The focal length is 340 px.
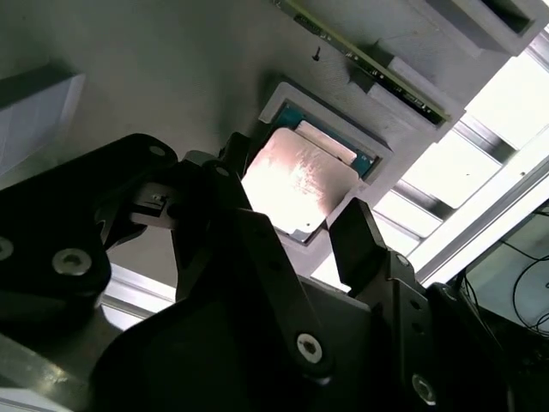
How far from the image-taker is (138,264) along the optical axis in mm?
190

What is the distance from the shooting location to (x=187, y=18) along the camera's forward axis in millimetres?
125

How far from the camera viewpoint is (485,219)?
0.18m

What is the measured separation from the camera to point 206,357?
63 millimetres

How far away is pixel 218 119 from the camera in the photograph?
14.6cm

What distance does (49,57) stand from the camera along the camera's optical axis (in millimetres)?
131

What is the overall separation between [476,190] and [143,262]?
182 mm

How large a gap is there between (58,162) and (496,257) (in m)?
1.29

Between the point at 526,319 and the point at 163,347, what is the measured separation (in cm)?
165.6

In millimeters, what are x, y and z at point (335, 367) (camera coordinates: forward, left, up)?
(64, -12, -31)

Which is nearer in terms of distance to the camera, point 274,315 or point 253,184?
point 274,315

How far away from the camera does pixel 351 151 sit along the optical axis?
0.463ft

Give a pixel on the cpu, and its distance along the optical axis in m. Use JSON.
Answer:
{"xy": [295, 185], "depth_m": 0.146}

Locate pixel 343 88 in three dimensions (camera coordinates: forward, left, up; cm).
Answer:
(13.9, -2.9, 4.7)

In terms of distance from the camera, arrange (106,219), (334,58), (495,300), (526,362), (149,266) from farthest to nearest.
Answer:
1. (526,362)
2. (495,300)
3. (149,266)
4. (334,58)
5. (106,219)

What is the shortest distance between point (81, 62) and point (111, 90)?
0.048 ft

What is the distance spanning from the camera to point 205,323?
0.07 metres

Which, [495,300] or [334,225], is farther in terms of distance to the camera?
[495,300]
